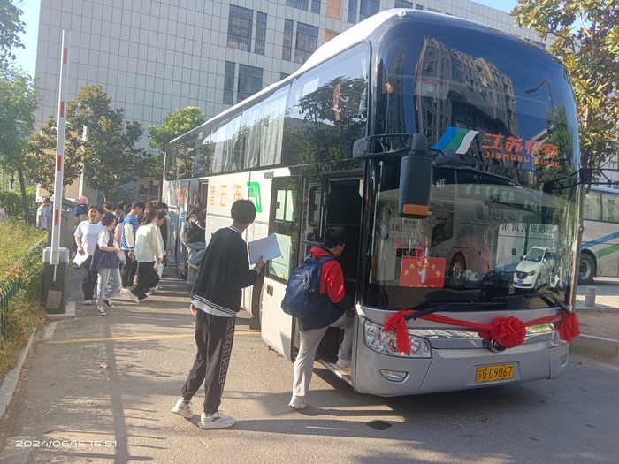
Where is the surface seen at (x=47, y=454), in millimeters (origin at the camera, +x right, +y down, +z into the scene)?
(-1993, 1694, 4082)

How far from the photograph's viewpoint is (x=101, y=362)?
6426mm

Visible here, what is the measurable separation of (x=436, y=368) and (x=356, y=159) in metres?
2.09

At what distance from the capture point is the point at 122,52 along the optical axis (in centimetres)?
3703

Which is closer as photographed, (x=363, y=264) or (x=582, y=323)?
(x=363, y=264)

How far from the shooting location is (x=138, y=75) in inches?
1480

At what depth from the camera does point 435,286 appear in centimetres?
493

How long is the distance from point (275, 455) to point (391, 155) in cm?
272

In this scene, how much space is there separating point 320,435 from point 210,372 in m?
1.11

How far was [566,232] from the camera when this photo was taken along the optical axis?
560cm

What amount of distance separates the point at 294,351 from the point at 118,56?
36111mm

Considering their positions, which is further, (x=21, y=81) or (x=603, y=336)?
(x=21, y=81)

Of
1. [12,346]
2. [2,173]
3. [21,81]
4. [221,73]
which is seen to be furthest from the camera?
[221,73]

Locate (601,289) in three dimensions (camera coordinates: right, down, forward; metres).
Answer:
(9.26, 1.82, 17.02)

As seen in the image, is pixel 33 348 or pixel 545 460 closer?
pixel 545 460

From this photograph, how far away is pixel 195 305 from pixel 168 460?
4.21 feet

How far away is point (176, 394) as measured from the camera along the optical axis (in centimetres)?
551

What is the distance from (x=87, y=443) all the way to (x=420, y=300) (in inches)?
120

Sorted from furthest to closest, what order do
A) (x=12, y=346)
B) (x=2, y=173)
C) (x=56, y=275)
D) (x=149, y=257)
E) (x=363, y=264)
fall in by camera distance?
1. (x=2, y=173)
2. (x=149, y=257)
3. (x=56, y=275)
4. (x=12, y=346)
5. (x=363, y=264)

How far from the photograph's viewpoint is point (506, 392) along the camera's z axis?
621 centimetres

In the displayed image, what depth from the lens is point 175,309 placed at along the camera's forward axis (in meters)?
9.95

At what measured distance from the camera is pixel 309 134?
634cm

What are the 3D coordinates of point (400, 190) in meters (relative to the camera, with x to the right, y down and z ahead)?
(0.73, -0.34, 4.35)
